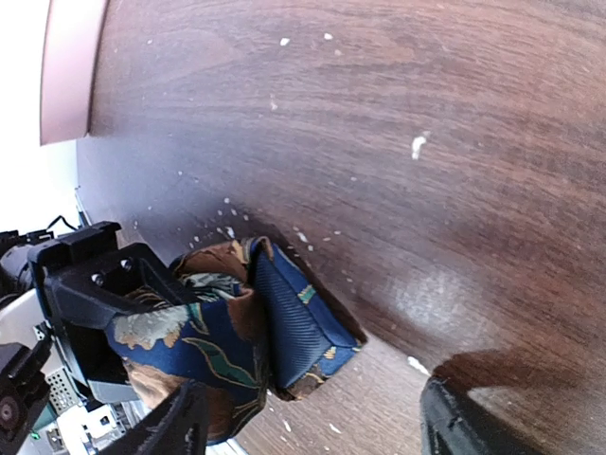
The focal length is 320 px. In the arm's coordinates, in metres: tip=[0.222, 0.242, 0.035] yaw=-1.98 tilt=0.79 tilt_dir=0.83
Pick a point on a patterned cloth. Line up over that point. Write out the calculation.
Patterned cloth: at (258, 329)
Where the gripper would land: (362, 362)
Offset right in the image ≈ -0.041 m
Offset up in the image ≈ 0.006 m
Image right, in the arm's axes = (cos(yaw), sin(yaw)) = (cos(-1.98), sin(-1.98)) = (-0.398, -0.917)
Image up, in the arm's axes = (-sin(yaw), cos(yaw)) = (0.917, -0.398)
Move = offset right · image right + offset up · image up = -0.041 · (-0.398, -0.917) + 0.006 · (0.917, -0.398) = (0.022, 0.035) m
New position = tip + move = (0.222, 0.242) + (0.022, 0.035) = (0.244, 0.277) m
Length of the move = √(0.022² + 0.035²) = 0.041 m
Lined up to begin with (within 0.02 m)? 0.041 ≥ 0.02, so no
